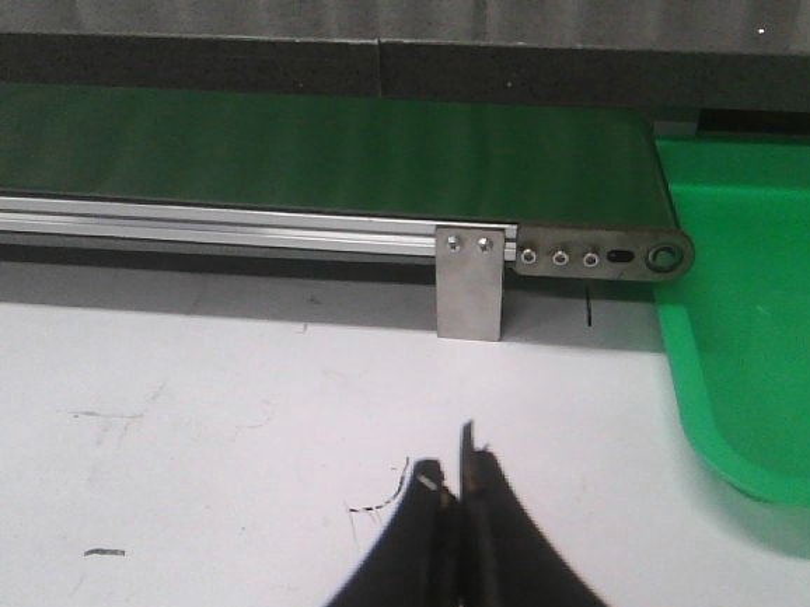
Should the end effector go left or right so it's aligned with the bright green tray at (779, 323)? Relative to my fingers, the bright green tray at (779, 323) is on my right.
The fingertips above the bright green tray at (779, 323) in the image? No.
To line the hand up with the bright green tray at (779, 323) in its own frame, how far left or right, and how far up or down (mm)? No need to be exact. The sideways and vertical offset from the gripper's axis to the bright green tray at (779, 323) is 176 mm right and 62 mm down.
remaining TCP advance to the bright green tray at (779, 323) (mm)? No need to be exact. The approach-axis offset between the TCP and the bright green tray at (779, 323) is 254 mm.
